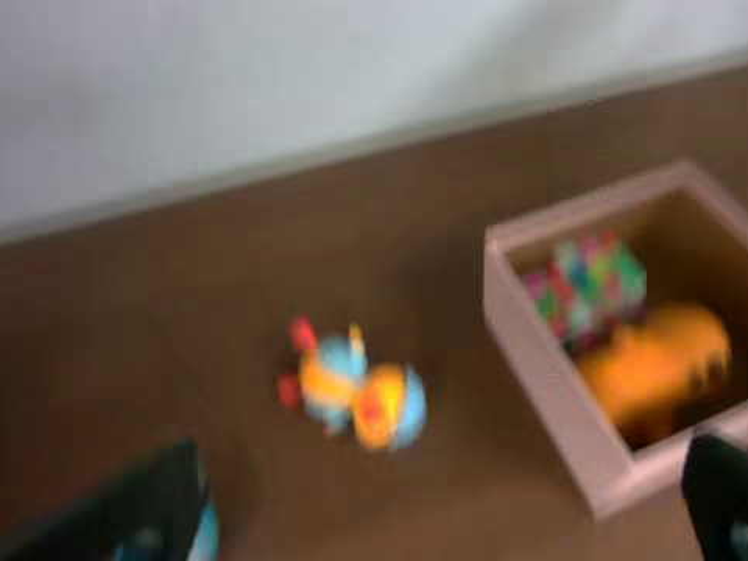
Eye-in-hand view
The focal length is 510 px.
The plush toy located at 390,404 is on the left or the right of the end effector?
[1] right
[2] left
2
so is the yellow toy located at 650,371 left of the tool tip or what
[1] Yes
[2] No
2
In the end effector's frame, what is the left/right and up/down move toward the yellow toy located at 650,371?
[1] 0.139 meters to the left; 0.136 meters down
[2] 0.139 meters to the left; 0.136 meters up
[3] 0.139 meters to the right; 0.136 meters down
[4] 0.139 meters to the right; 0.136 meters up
3
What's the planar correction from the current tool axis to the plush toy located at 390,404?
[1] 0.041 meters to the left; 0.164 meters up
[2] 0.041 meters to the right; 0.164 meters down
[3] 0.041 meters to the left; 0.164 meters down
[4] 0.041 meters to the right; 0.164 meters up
3
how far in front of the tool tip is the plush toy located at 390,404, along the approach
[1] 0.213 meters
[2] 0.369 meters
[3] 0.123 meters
1
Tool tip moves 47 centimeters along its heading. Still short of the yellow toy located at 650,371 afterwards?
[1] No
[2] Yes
1
